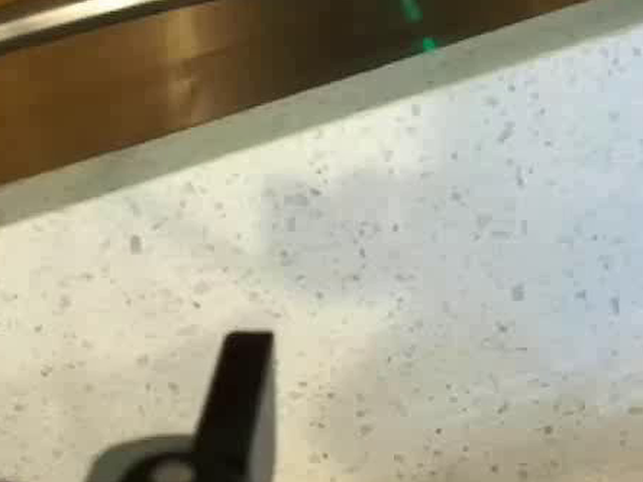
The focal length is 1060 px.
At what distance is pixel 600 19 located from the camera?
305mm

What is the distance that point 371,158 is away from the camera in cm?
30.8

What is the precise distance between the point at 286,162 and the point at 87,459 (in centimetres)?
11.7

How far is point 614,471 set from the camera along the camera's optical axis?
367 millimetres

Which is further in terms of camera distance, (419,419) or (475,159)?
(419,419)

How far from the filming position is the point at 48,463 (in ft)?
1.11

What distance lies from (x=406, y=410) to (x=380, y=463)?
22 mm

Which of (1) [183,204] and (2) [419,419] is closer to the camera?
(1) [183,204]

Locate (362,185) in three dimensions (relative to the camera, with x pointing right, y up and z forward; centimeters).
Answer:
(1.2, 1.6, 31.1)

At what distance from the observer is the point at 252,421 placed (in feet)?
0.43

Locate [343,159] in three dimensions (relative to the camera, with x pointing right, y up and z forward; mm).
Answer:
(7, 23, 307)

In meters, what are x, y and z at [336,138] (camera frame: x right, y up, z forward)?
(0.005, 0.029, 0.304)

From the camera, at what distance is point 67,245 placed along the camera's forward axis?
1.011 feet

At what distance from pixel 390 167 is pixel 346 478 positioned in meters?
0.11

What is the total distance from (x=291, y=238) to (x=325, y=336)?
0.117 feet

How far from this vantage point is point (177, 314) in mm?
322

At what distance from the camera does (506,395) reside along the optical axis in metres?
0.35

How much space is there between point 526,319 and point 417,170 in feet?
0.21

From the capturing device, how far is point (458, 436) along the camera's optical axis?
13.90 inches

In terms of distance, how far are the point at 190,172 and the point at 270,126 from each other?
0.086ft
